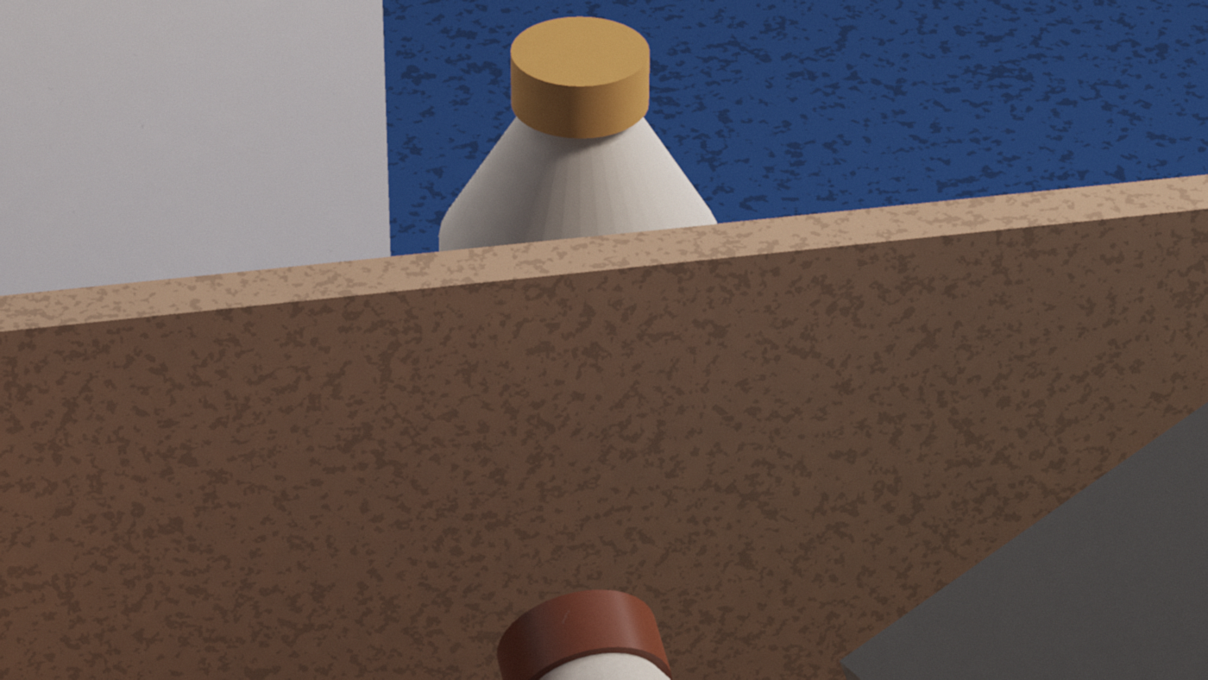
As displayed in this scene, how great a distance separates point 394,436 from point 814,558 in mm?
95

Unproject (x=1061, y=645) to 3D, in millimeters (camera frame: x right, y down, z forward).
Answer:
(76, 50, 584)

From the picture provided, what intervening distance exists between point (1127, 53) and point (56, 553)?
78.10 inches

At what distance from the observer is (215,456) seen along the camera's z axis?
674 millimetres

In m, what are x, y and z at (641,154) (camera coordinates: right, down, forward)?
(0.008, -0.040, 0.769)

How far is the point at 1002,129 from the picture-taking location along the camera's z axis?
8.189 feet

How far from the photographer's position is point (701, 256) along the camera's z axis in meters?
0.67

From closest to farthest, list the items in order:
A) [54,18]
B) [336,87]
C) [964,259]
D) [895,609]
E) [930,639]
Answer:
[930,639] → [964,259] → [895,609] → [54,18] → [336,87]

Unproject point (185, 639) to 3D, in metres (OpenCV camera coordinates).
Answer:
(-0.083, 0.059, 0.698)

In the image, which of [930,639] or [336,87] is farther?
[336,87]

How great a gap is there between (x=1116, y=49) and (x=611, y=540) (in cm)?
193.9

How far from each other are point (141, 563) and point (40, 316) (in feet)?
0.19

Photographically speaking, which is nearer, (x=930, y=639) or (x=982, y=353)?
(x=930, y=639)

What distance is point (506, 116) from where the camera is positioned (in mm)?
2505

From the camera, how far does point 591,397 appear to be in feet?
2.24

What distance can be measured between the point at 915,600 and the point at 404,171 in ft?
5.69

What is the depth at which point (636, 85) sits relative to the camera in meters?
0.76

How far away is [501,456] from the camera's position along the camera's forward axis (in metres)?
0.69

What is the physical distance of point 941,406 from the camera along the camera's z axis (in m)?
0.70

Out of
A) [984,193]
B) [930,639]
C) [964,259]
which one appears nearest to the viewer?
[930,639]

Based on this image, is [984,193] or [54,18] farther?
[984,193]

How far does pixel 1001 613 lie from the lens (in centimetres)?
59.4

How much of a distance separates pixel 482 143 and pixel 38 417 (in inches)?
71.64
